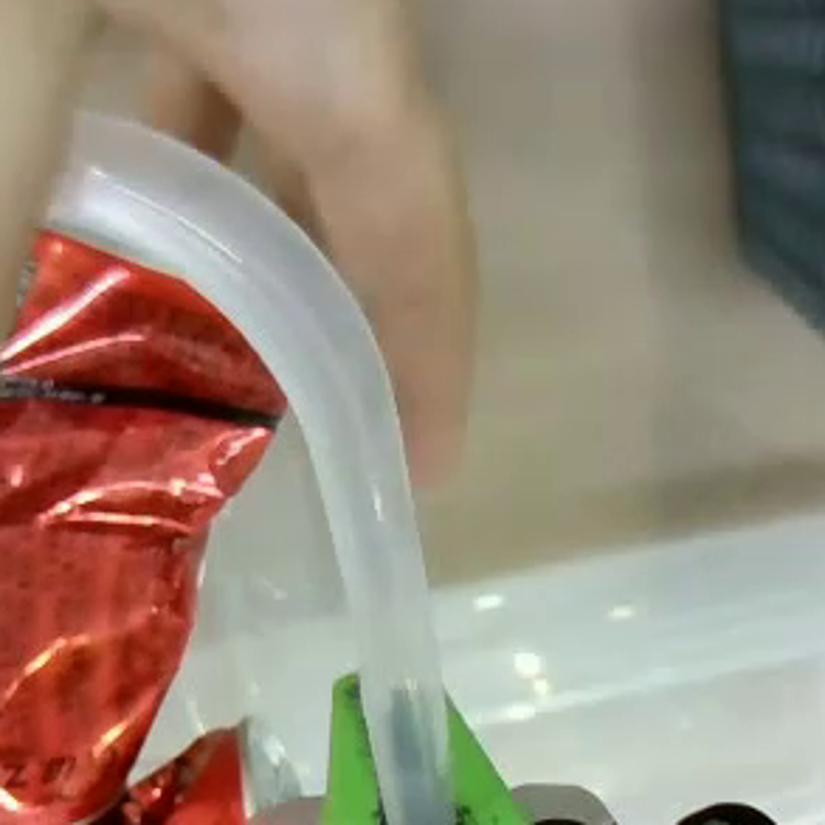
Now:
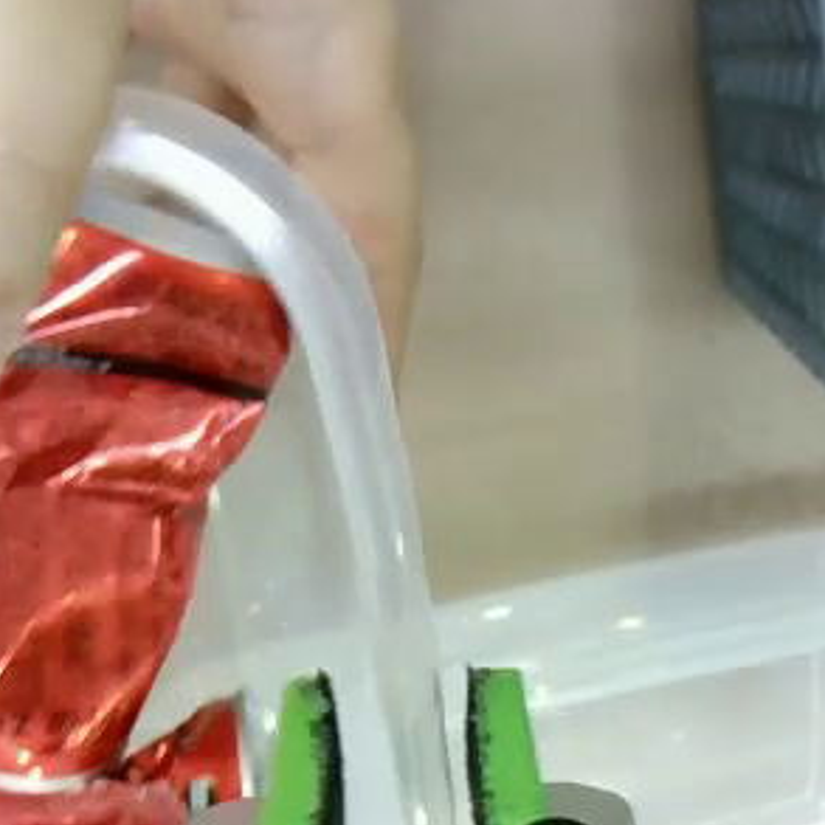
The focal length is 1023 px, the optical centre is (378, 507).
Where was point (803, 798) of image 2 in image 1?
[812, 786]
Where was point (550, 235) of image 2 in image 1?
[562, 205]
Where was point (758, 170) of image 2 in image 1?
[785, 140]
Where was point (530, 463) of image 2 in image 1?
[538, 443]
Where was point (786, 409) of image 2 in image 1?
[804, 390]
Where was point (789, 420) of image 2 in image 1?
[807, 401]
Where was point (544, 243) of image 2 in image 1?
[556, 214]
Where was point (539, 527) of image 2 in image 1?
[546, 510]
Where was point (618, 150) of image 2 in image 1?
[634, 117]
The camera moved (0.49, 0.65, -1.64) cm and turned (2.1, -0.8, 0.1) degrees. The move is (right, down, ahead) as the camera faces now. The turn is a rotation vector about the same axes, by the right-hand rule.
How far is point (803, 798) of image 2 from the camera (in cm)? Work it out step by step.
Match in image 1: (812, 786)
Lens distortion: too large to triangulate
Depth by eye ≈ 42.0 cm
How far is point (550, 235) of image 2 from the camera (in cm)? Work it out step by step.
Match in image 1: (562, 205)
Lens distortion: too large to triangulate
Depth by eye ≈ 32.1 cm
